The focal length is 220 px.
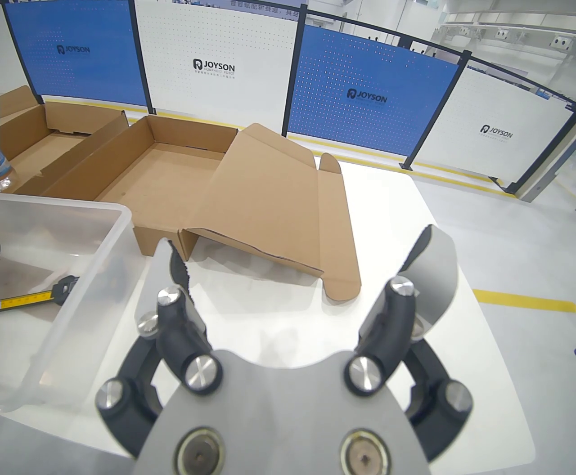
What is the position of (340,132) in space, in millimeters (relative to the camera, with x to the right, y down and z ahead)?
(606, -1065, 2354)

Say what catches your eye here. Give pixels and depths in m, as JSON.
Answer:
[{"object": "white table", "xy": [405, 233], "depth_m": 0.430}]

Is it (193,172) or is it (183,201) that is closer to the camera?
(183,201)

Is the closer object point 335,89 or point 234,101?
point 335,89

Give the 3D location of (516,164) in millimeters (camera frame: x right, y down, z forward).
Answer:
(2664, -747, 2289)

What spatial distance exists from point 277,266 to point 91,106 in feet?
1.81

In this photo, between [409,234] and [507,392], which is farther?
[409,234]

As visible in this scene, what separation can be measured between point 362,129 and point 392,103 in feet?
1.19

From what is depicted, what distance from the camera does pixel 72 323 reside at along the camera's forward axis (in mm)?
170

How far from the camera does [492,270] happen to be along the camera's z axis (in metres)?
1.50

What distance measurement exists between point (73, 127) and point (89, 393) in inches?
22.80

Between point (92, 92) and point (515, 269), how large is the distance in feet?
14.53

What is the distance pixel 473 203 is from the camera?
6.889 ft

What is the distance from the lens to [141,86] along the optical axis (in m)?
2.17

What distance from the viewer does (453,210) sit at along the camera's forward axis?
195.3cm

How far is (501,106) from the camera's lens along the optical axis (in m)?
1.92

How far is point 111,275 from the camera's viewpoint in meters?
0.23

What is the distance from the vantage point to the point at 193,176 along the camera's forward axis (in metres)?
0.45
